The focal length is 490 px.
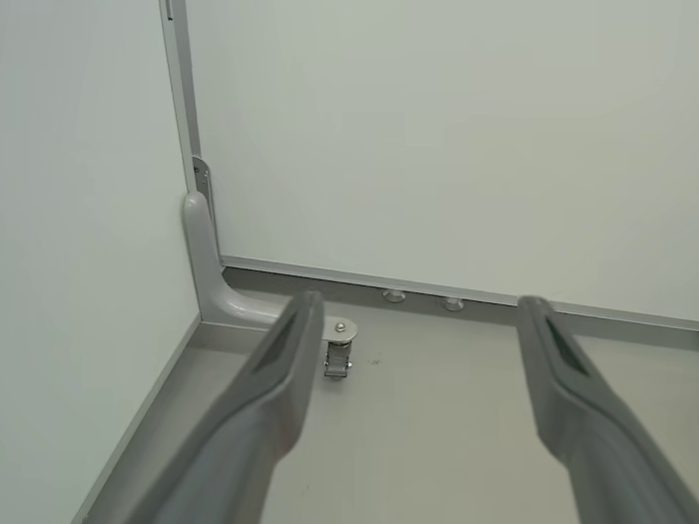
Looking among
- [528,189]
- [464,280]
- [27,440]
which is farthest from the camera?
[464,280]

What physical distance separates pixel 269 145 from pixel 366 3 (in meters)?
0.199

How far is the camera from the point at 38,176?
32.7 cm

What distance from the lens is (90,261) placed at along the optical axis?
39.1 centimetres

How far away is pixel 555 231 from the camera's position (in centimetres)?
63.5

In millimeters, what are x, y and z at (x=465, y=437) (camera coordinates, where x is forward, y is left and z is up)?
(580, -143, -217)

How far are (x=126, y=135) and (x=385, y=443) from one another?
417 mm

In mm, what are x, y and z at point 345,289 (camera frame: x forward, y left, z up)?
(799, 5, -46)

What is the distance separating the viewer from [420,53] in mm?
535

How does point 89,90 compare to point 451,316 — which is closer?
point 89,90

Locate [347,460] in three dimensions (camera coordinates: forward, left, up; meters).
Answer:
(0.549, 0.002, -0.226)

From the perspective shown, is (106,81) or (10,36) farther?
(106,81)

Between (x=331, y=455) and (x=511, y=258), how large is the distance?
0.356 meters

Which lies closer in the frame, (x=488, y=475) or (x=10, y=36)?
(x=10, y=36)

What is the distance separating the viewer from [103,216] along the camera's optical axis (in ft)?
1.318

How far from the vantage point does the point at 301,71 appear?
56.4 cm

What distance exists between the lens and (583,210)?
613mm

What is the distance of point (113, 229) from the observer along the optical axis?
0.417 meters

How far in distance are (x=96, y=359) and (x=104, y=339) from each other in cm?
1.7

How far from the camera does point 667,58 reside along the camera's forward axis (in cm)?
49.9

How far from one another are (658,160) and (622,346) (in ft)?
1.023

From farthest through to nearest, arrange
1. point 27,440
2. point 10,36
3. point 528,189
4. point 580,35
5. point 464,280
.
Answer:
point 464,280 → point 528,189 → point 580,35 → point 27,440 → point 10,36

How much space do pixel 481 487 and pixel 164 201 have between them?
1.484ft
